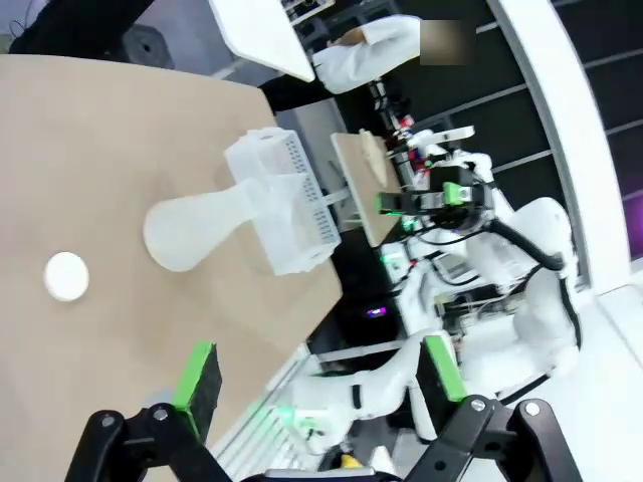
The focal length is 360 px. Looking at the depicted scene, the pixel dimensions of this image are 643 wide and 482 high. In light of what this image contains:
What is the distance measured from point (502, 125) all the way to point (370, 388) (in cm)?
438.7

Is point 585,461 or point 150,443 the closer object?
point 150,443

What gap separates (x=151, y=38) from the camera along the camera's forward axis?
1202mm

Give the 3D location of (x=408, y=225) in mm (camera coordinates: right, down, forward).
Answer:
(594, -147, 2409)

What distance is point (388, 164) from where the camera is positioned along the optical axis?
253.6cm

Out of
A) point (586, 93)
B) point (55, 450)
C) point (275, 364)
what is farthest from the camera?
point (586, 93)

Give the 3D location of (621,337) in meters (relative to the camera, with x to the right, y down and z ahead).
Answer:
(3.069, 0.927, 2.706)

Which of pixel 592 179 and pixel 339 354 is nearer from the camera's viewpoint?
pixel 339 354

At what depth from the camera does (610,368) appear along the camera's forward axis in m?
2.41

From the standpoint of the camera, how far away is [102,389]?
1.076ft

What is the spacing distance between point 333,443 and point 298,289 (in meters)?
0.42

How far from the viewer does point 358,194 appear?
5.573 feet

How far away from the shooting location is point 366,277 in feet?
6.24

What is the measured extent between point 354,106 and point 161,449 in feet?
15.72

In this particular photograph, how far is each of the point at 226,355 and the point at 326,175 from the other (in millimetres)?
3229

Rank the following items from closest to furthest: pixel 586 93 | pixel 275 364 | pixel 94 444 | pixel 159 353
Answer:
pixel 94 444, pixel 159 353, pixel 275 364, pixel 586 93

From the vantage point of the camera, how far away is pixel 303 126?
3497 millimetres

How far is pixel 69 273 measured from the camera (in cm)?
32.4

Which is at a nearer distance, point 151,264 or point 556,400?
point 151,264

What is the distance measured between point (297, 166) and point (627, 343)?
12.146 feet

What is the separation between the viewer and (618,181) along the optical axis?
3.49 meters

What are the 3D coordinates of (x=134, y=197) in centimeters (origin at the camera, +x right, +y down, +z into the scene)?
(-25.4, -6.8, 44.9)

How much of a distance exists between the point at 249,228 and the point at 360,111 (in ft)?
13.78
